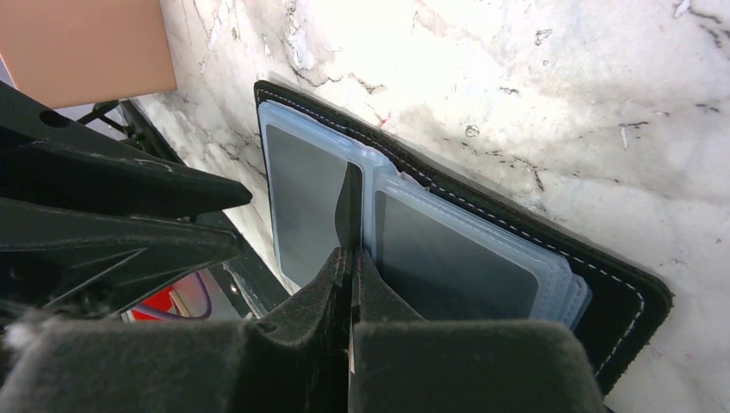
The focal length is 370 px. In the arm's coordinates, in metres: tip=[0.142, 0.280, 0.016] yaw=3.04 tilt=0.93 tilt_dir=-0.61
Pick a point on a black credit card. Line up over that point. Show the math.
Black credit card: at (349, 202)
Where the gripper would land: (365, 250)
Offset right in the picture ≈ 0.004 m
Offset up in the picture ≈ 0.027 m
Picture right, in the arm's axes = (cos(yaw), sin(yaw)) = (cos(3.04), sin(3.04)) = (-0.995, 0.101)
Picture up, in the arm's axes = (-sin(yaw), cos(yaw)) = (-0.101, -0.995)
Move = offset right × picture right + offset up × picture up = 0.004 × (-0.995, 0.101) + 0.027 × (-0.101, -0.995) = (-0.007, -0.026) m
Goal = tip + move = (0.142, 0.280) + (-0.007, -0.026) = (0.135, 0.254) m
Length of the move = √((-0.007)² + (-0.026)²) = 0.027 m
Lined up to begin with (within 0.02 m)? 0.027 ≥ 0.02, so no
